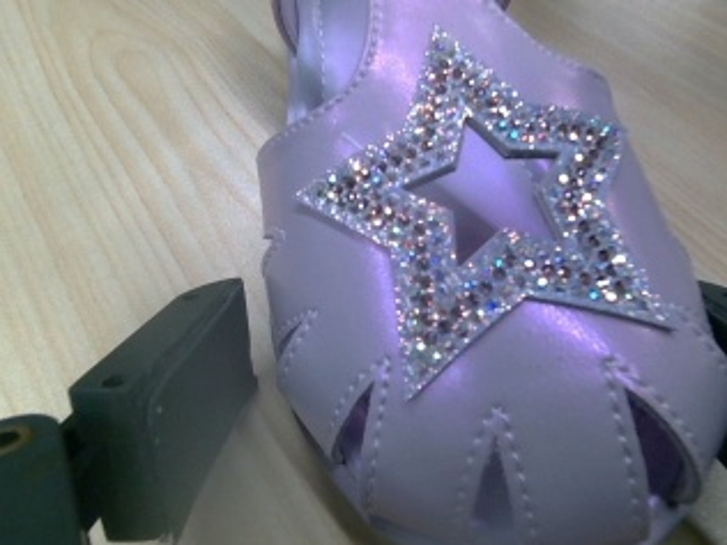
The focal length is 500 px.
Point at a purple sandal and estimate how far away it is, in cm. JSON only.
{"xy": [504, 378], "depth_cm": 5.5}
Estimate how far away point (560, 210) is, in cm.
6.1
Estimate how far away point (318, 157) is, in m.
0.067
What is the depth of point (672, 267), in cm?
6.2
